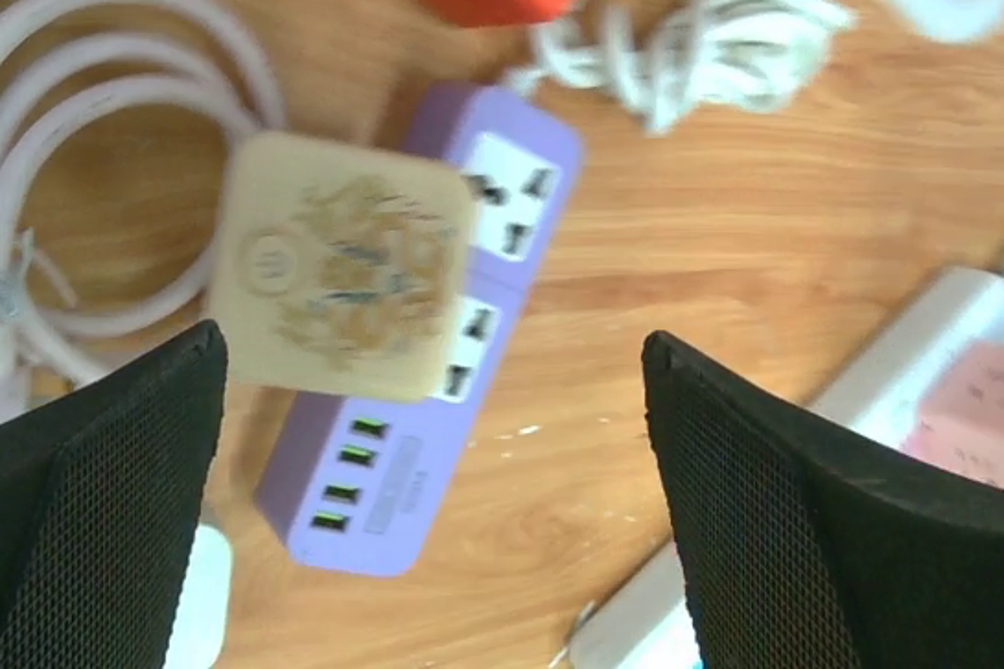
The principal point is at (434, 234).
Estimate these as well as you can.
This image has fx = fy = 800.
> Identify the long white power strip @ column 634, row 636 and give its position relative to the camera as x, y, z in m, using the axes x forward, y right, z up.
0.330, 0.084, -0.168
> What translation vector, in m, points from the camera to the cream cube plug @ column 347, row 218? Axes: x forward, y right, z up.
0.174, -0.019, 0.004
